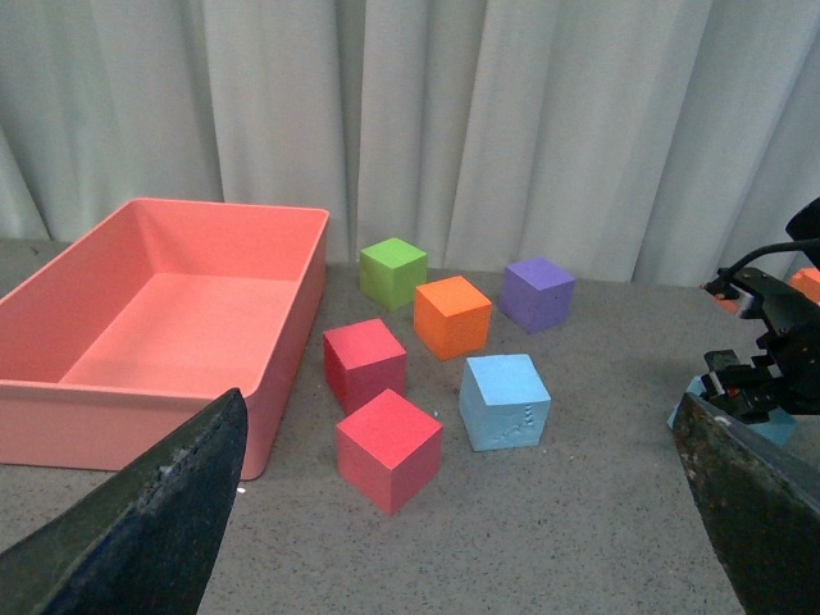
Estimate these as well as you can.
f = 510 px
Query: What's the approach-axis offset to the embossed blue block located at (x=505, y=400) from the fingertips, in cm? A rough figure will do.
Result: The embossed blue block located at (x=505, y=400) lies ahead of the gripper tips, along the gripper axis, by 25 centimeters.
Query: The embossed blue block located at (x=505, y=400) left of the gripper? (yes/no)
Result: No
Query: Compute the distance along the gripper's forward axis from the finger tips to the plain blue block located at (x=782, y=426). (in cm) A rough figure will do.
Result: In the gripper's forward direction, the gap from the tips to the plain blue block located at (x=782, y=426) measures 23 centimeters.
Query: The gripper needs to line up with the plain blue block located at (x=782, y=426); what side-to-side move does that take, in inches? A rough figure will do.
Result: Laterally, the plain blue block located at (x=782, y=426) lies away from the gripper tips by 11 inches to the right.
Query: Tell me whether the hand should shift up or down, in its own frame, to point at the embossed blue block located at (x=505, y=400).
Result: In the gripper's frame, the vertical direction toward the embossed blue block located at (x=505, y=400) is down.
